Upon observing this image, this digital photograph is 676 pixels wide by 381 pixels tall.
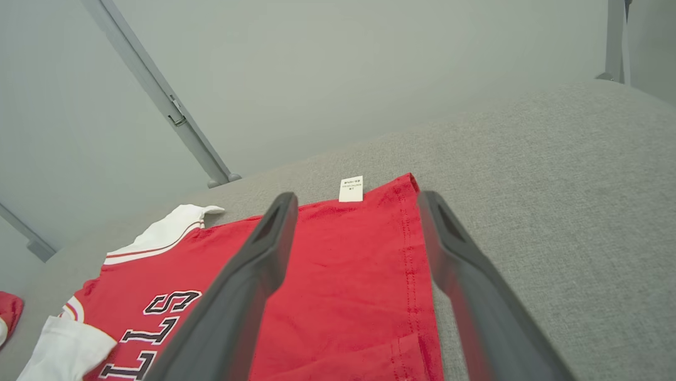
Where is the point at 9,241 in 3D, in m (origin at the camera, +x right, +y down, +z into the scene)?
(-1.228, 0.193, 1.133)

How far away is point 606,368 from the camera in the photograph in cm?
15.4

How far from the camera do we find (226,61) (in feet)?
2.217

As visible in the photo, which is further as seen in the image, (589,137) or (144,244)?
(144,244)

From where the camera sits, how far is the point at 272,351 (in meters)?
0.226

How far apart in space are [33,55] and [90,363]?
2.784ft

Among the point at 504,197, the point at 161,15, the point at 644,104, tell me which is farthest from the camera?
the point at 161,15

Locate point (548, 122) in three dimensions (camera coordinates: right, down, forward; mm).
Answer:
(233, -75, 327)

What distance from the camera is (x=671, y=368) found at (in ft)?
0.462

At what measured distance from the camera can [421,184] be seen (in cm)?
31.4

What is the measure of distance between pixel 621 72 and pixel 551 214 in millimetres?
558

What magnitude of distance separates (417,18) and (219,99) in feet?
1.576

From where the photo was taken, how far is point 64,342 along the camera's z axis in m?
0.305

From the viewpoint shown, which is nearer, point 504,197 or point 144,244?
point 504,197

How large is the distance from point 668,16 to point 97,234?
2.276 m

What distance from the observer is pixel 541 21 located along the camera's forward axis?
51.9 cm

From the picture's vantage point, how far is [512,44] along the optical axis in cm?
55.2

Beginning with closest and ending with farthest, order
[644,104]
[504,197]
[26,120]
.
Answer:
[504,197] → [644,104] → [26,120]

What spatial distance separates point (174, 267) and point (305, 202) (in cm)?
16.3

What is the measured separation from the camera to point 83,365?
26.6 cm

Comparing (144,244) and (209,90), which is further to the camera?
(209,90)

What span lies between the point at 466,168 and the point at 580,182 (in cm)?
9.6

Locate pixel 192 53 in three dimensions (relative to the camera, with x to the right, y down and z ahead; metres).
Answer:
(-0.325, -0.306, 0.675)
